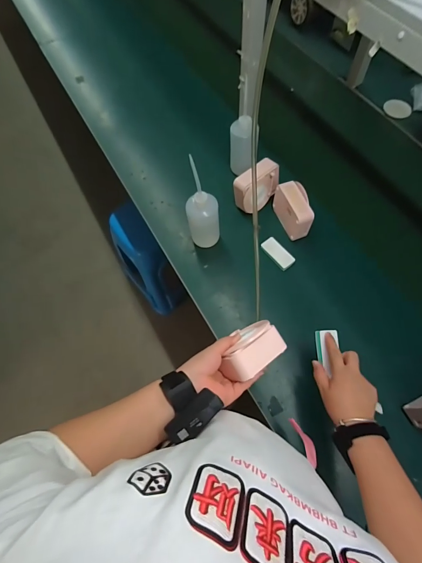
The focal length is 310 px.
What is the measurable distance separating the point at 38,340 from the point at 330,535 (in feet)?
4.948

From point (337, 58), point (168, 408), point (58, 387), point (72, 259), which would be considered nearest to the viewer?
point (168, 408)

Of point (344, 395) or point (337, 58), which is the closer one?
point (344, 395)

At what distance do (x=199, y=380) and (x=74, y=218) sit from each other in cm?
159.1

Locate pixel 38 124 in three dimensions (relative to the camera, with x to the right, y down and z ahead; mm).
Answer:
(-1123, -1018, 2051)

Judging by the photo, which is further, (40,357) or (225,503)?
(40,357)

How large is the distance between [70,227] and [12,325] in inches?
22.80

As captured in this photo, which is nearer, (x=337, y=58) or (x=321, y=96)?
(x=337, y=58)

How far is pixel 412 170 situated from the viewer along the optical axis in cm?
106.7

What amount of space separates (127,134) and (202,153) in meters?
0.262

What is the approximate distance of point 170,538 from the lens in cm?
19.0

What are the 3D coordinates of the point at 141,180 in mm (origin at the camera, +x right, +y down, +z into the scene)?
(-208, -301, 930)

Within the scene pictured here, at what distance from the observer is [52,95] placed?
216.7 centimetres

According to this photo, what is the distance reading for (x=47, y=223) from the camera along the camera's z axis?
1.743m

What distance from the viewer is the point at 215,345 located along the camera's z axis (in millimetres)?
481

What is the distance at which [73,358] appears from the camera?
4.745ft

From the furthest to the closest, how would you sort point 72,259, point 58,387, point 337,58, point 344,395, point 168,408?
point 72,259 → point 58,387 → point 337,58 → point 344,395 → point 168,408

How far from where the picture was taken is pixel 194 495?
22.1 cm

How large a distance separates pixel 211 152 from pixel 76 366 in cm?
111.4

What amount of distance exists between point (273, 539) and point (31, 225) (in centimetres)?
190.7

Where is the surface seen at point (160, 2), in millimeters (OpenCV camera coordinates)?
(-216, -1193, 1350)

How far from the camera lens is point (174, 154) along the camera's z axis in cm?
98.6

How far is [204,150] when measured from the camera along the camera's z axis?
3.198ft
